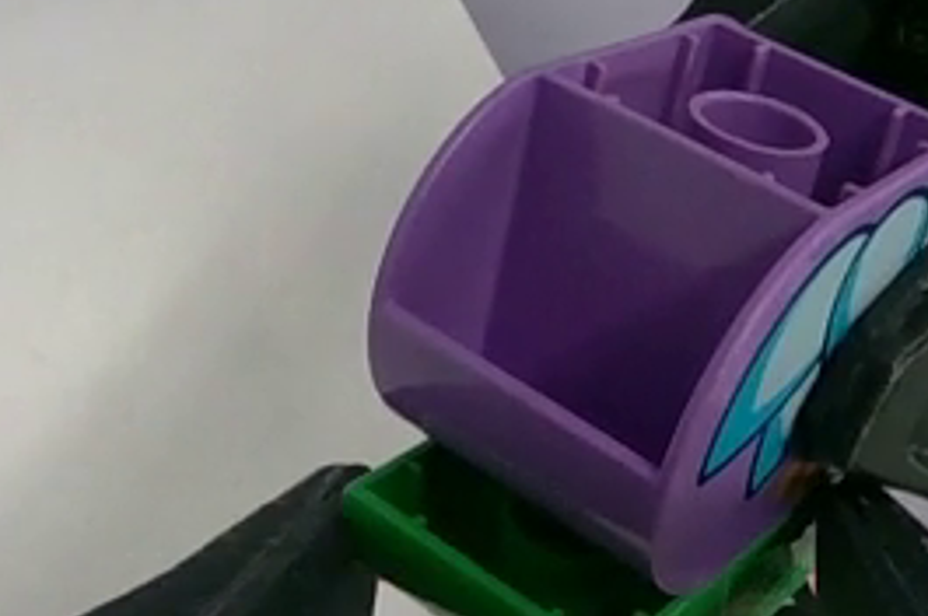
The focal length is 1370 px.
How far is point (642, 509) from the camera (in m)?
0.109
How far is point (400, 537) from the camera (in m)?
0.124
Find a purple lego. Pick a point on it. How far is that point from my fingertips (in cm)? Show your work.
Where the fingertips would meet: at (586, 500), depth ≈ 14.9 cm
Purple lego: at (639, 250), depth ≈ 11.6 cm
Forward = object depth - fingertip depth = 11.6 - 14.9 = -3.3 cm
Right of the fingertips ≈ 0.6 cm
Down from the fingertips ≈ -2.5 cm
Total distance = sqrt(forward^2 + right^2 + down^2) = sqrt((-3.3)^2 + 0.6^2 + (-2.5)^2) = 4.2 cm
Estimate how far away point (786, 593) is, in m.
0.145
